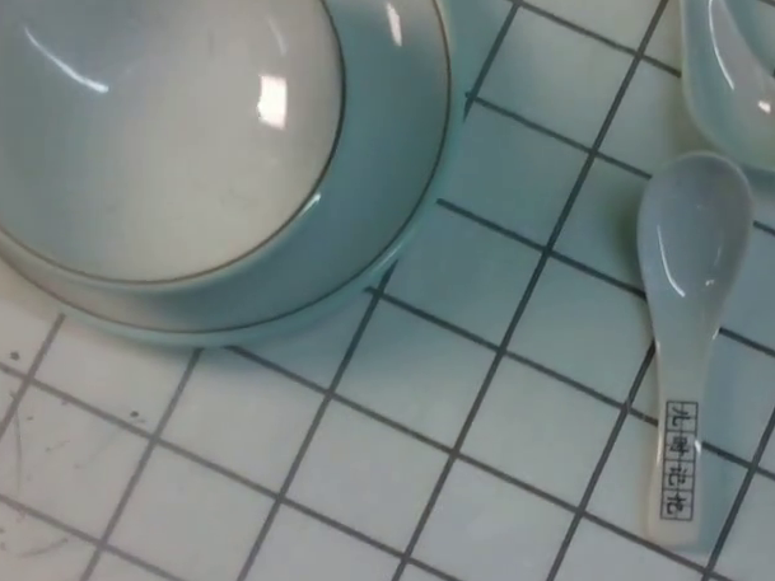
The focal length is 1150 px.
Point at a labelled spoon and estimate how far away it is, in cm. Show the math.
Pixel: (699, 195)
Opposite edges: (645, 537), (705, 153)
Apparent size = √((705 - 645)² + (537 - 153)²) = 389 px
Real size ≈ 13.3 cm
Distance from the camera = focal length × real size / apparent size = 1150 × 13.3 / 389 = 39.3 cm
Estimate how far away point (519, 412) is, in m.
0.403
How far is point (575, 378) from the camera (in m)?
0.405
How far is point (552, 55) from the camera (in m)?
0.419
